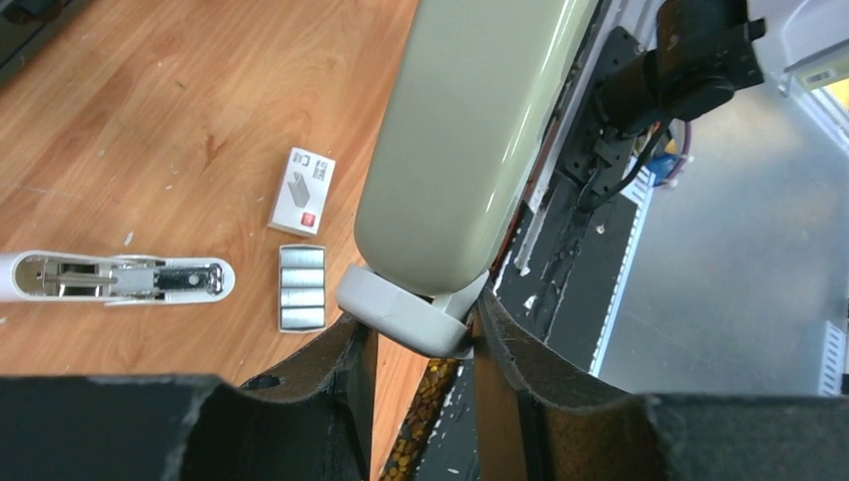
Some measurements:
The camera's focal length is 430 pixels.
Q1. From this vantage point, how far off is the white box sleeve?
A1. 286 millimetres

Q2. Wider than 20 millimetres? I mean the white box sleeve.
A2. yes

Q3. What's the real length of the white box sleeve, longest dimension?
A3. 57 millimetres

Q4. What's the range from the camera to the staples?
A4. 281 millimetres

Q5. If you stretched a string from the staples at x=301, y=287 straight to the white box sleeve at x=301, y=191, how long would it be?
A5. 63 millimetres

